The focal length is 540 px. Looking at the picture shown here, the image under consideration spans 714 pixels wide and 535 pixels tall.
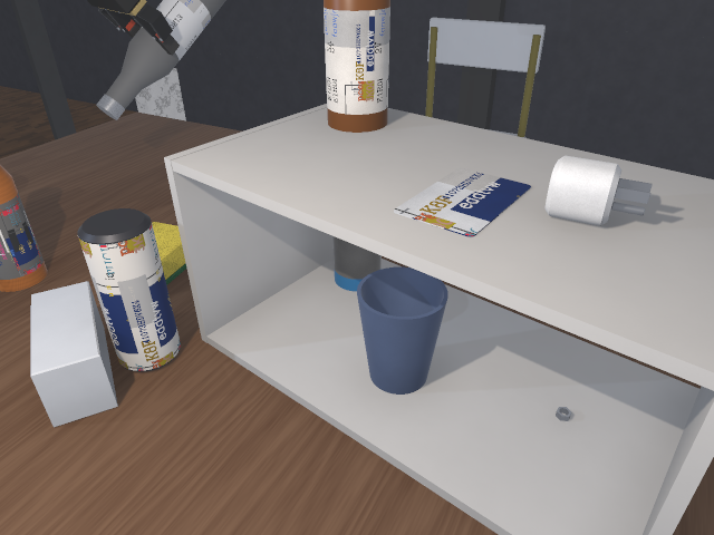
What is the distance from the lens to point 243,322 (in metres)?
0.510

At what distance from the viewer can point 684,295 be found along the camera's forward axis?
0.253 meters

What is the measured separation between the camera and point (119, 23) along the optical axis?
0.712m

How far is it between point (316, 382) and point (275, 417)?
0.141 feet

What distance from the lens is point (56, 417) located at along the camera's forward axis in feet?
1.348

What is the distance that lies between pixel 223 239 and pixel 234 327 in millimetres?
87

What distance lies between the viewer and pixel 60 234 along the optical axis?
0.674m

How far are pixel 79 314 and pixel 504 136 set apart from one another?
377mm

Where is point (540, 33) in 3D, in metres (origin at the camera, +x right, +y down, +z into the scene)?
(0.633, -0.806, 1.867)

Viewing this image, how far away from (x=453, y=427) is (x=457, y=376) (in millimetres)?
55

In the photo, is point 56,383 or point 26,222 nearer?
point 56,383

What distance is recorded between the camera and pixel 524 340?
48.5 cm

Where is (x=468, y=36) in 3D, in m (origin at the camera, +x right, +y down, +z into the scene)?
(0.407, -0.849, 1.986)

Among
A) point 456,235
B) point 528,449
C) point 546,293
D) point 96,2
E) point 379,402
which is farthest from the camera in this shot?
point 96,2

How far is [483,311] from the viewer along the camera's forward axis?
0.521 m

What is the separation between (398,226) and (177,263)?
0.352 meters

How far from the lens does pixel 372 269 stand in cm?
54.2

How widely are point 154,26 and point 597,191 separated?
57.3 cm

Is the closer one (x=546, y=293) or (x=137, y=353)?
(x=546, y=293)

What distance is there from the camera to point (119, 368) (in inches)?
18.51

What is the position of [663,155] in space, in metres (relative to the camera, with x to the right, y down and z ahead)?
(1.366, -0.500, 2.415)

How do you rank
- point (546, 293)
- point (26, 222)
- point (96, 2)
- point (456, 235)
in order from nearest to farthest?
point (546, 293) < point (456, 235) < point (26, 222) < point (96, 2)

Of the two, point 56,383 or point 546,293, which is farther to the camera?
point 56,383
